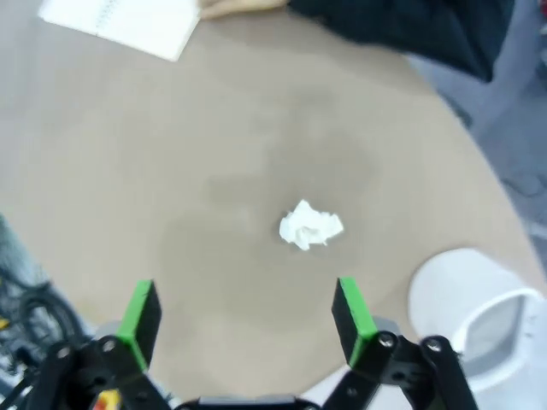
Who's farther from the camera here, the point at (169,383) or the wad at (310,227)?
The point at (169,383).
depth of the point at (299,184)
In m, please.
0.360 metres.
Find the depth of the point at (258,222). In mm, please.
372 millimetres.
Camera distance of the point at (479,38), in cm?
23.1 centimetres.
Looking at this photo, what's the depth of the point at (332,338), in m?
0.406 metres.
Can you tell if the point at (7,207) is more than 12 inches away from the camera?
Yes.
